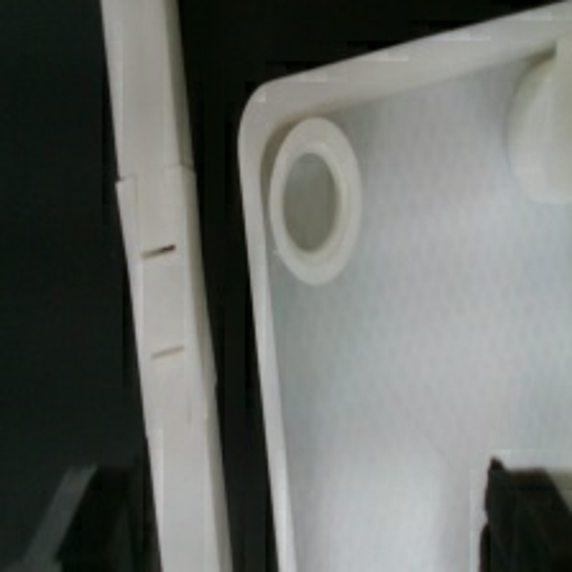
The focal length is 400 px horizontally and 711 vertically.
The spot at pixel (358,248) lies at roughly seventeen centimetres from the camera.
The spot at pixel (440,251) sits seventeen centimetres from the camera.
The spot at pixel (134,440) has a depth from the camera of seventeen centimetres.
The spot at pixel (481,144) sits seventeen centimetres from the camera.
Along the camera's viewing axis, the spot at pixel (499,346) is eighteen centimetres out.
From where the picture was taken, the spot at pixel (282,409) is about seventeen centimetres away.
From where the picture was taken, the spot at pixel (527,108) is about sixteen centimetres away.
